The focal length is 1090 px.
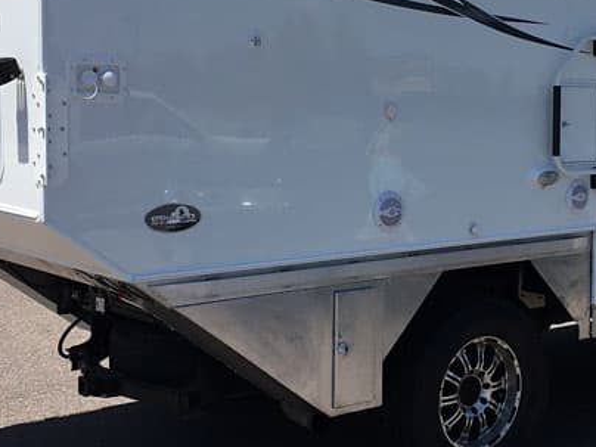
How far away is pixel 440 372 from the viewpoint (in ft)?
15.4

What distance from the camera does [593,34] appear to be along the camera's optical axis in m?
5.13

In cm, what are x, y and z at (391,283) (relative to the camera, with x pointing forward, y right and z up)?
(453, 39, -25)

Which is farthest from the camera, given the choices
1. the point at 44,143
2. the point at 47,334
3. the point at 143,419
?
the point at 47,334

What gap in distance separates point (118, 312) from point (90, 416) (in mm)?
1501

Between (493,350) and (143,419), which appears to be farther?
(143,419)

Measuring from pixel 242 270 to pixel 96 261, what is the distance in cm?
57

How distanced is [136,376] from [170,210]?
1.09 meters

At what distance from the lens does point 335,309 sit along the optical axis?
4377 mm

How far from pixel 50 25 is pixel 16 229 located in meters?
0.79

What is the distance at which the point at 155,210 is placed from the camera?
3902 millimetres

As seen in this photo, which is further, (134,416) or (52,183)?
(134,416)

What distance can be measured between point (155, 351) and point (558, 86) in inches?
85.9

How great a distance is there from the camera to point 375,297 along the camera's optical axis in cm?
449

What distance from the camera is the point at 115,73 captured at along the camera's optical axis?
3772mm

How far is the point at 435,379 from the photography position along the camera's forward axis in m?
4.67

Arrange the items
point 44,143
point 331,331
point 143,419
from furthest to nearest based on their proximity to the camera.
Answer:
point 143,419
point 331,331
point 44,143

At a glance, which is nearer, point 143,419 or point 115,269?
point 115,269

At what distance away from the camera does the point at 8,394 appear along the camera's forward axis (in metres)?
6.44

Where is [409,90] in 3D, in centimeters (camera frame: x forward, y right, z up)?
(452, 46, 55)

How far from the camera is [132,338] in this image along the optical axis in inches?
187

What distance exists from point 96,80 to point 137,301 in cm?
85

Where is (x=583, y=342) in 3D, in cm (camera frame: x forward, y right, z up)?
(777, 205, -86)
